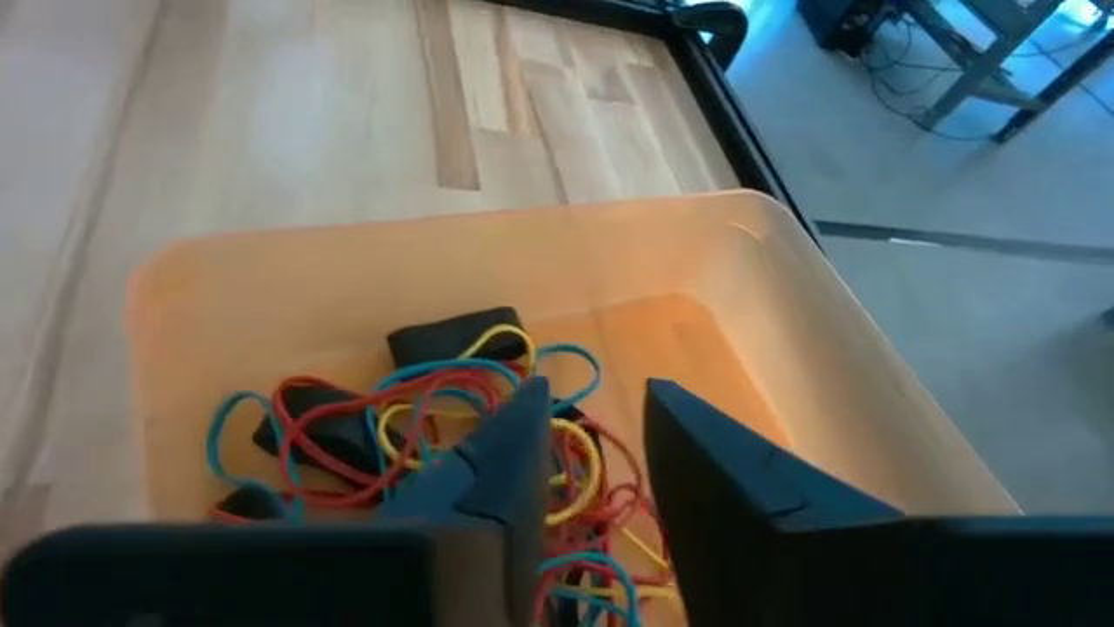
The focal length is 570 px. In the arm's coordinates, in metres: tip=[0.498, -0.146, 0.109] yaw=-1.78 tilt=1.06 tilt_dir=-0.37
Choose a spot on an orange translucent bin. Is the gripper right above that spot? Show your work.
Orange translucent bin: at (686, 284)
Where the gripper would land: (494, 568)
Error right in the picture ≈ 0.089 m
Error up in the picture ≈ 0.143 m
Picture right, in the arm's axes = (cos(yaw), sin(yaw)) = (cos(-1.78), sin(-1.78)) = (-0.208, -0.978)
Picture up, in the arm's axes = (-sin(yaw), cos(yaw)) = (0.978, -0.208)
Move = error right · picture right + error up · picture up = 0.089 · (-0.208, -0.978) + 0.143 · (0.978, -0.208) = (0.121, -0.117) m
New position = tip + move = (0.498, -0.146) + (0.121, -0.117) = (0.619, -0.263) m
Distance to move = √(0.121² + (-0.117)²) = 0.168 m
Lined up (within 0.02 m)? 0.168 ≥ 0.02, so no
